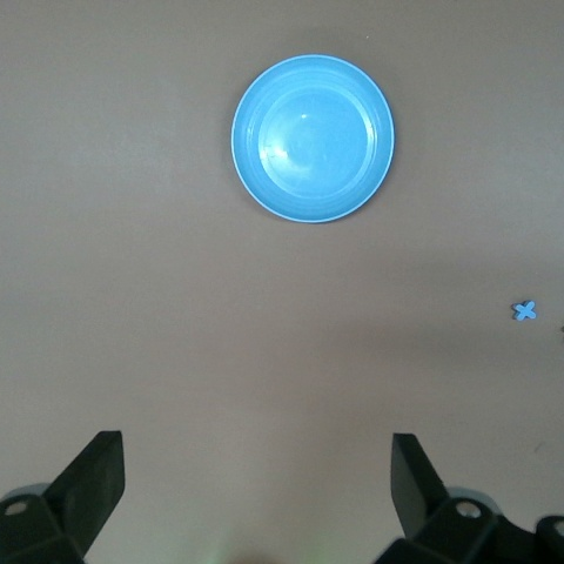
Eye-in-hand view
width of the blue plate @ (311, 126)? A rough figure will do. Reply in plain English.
Width-wise, the blue plate @ (311, 126) comes in at 20 cm.
